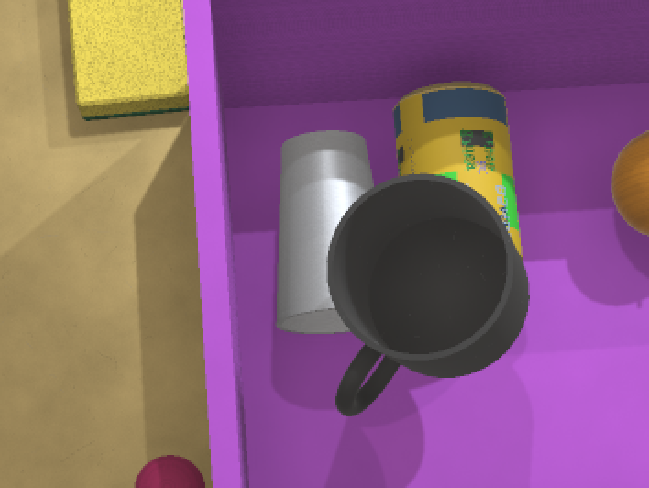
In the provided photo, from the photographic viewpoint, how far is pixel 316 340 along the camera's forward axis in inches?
35.90

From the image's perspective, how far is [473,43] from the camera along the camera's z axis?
874mm

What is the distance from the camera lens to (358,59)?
34.86 inches

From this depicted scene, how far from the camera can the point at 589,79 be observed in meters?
0.94

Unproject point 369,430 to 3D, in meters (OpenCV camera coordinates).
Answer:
(0.026, 0.108, 0.899)

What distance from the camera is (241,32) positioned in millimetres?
835

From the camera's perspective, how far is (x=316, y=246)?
0.86m

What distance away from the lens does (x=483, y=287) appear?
834 mm

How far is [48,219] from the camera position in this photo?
931 mm

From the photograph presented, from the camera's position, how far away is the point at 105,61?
3.039 ft
